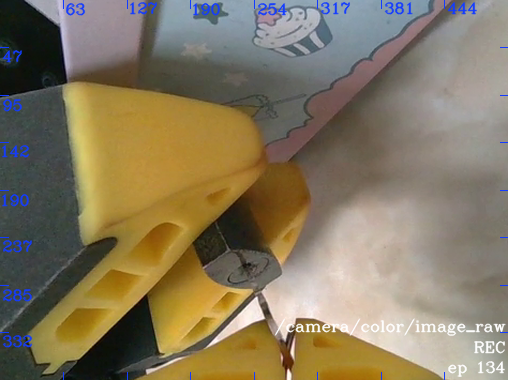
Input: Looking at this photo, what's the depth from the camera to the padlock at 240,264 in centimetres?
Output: 9.8 cm
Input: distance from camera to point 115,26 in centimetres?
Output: 8.4 cm
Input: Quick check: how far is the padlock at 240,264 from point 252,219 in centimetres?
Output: 1.1 cm
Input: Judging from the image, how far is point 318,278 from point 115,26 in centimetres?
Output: 10.7 cm
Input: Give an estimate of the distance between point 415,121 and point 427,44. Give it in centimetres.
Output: 2.1 cm
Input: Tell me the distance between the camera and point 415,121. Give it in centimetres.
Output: 11.5 cm
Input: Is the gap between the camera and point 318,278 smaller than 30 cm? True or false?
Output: True
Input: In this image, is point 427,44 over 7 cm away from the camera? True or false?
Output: True
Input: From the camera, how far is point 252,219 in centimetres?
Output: 10.0 cm
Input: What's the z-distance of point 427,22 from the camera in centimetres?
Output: 8.9 cm
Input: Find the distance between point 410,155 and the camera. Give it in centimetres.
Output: 11.5 cm
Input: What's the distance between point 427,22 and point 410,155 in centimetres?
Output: 3.8 cm
